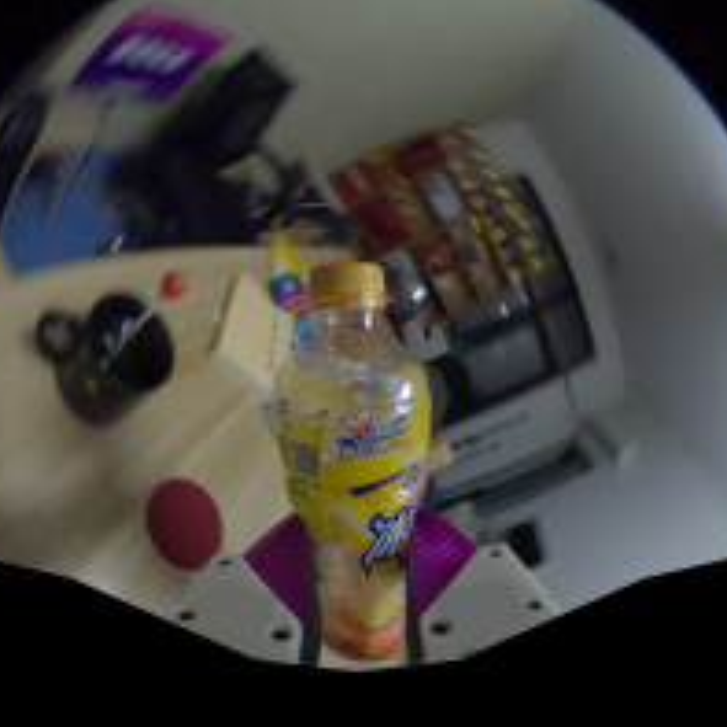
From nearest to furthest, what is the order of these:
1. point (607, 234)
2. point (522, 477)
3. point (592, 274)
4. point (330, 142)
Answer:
point (330, 142)
point (607, 234)
point (592, 274)
point (522, 477)

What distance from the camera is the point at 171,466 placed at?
0.928 feet

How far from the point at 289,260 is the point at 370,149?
2504 millimetres

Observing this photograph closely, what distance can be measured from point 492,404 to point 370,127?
3.187 m

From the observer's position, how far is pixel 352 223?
2907 mm

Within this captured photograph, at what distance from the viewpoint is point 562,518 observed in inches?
97.76

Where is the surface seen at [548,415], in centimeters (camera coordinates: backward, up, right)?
(-353.2, -61.9, 231.3)

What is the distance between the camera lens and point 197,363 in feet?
1.274

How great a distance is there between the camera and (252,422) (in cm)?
44.6

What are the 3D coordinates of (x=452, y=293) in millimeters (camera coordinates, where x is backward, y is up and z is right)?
(-3066, 699, 875)

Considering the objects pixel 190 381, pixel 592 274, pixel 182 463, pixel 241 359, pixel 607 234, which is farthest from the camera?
pixel 592 274

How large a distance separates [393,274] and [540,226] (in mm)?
1961

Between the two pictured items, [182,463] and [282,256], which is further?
[282,256]

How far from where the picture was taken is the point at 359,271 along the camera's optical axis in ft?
0.363

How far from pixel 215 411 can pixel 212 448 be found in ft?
0.177

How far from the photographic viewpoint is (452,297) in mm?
3078

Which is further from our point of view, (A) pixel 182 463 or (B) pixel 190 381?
(B) pixel 190 381

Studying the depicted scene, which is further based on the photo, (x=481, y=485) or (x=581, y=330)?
(x=481, y=485)

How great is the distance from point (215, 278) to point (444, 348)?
297.0 cm

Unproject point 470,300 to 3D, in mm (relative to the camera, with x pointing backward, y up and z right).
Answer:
(-3069, 634, 1068)

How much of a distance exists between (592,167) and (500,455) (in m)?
3.609

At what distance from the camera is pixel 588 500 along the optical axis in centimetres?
246.0

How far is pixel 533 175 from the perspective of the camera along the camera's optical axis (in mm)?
2697
